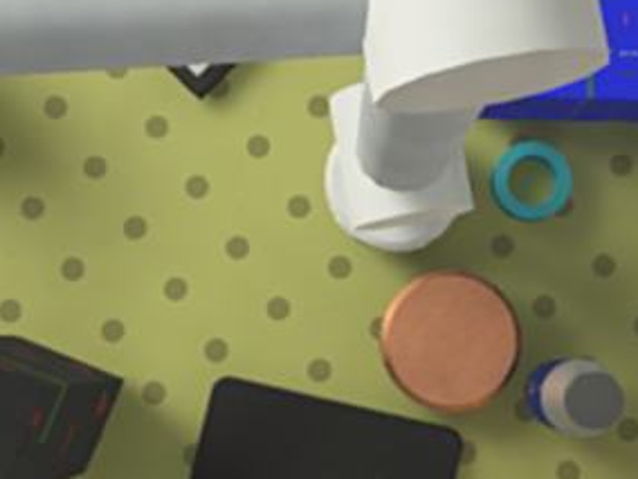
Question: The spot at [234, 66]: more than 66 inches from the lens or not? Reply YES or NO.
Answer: NO

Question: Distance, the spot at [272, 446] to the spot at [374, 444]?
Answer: Approximately 2.4 inches

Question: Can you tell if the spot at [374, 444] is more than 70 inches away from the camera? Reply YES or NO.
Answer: NO

